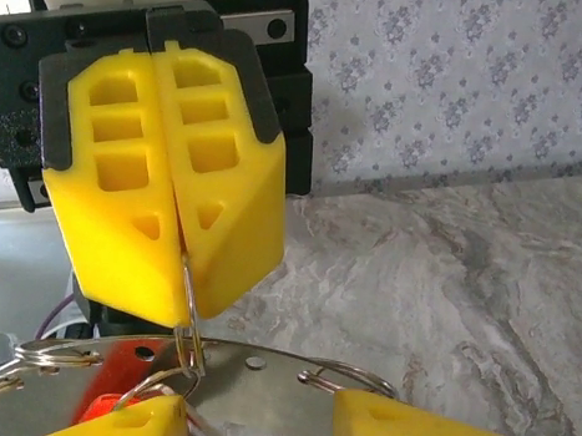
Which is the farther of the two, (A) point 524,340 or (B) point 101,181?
(A) point 524,340

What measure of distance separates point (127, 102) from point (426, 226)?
60.5 centimetres

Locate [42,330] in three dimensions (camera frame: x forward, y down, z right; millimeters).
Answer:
(472, 115, -252)

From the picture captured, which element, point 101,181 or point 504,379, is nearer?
point 101,181

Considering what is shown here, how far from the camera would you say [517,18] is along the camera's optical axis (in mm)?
701

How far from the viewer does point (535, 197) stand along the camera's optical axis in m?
0.744

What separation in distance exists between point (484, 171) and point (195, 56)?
2.625ft

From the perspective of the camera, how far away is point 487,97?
0.762 metres

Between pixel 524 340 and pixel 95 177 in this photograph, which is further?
pixel 524 340

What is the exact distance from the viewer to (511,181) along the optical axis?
0.784m

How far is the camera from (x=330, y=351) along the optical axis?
1.560 ft

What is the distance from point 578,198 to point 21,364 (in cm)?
80.1

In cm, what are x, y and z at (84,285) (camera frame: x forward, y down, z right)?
(10.5, 1.5, -4.6)

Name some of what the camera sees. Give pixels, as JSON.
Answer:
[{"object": "keyring", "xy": [160, 374]}, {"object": "red key", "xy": [104, 404]}]

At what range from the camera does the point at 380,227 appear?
66.2cm

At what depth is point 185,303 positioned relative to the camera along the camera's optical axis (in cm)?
8.9

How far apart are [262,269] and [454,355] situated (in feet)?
1.388

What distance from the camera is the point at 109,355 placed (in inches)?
4.32
